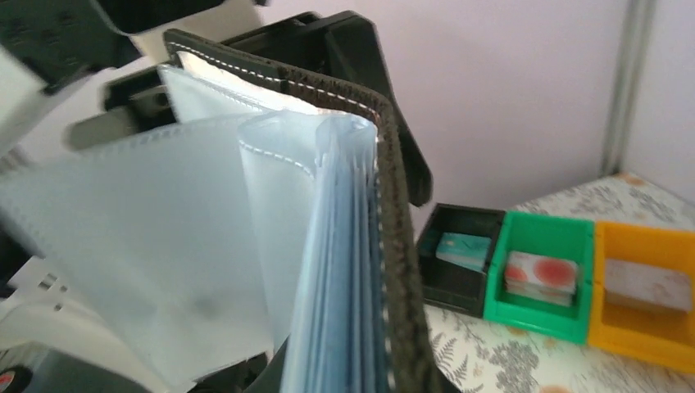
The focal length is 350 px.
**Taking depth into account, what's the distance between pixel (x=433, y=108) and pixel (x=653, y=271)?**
approximately 0.392 m

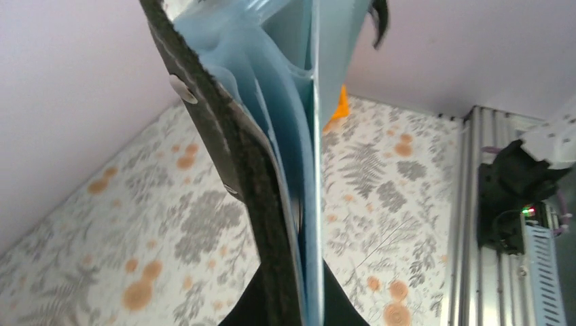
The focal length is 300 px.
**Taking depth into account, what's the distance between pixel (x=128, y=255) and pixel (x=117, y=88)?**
approximately 0.346 m

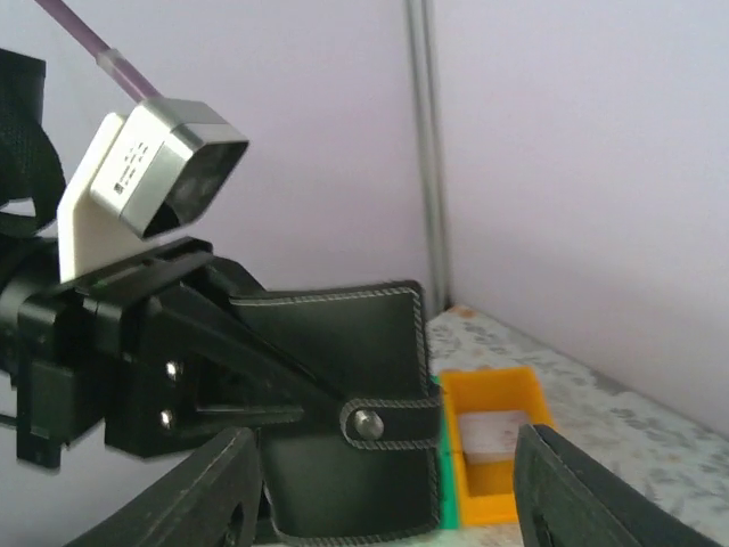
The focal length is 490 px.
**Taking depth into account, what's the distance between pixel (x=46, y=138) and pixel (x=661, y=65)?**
approximately 0.519 m

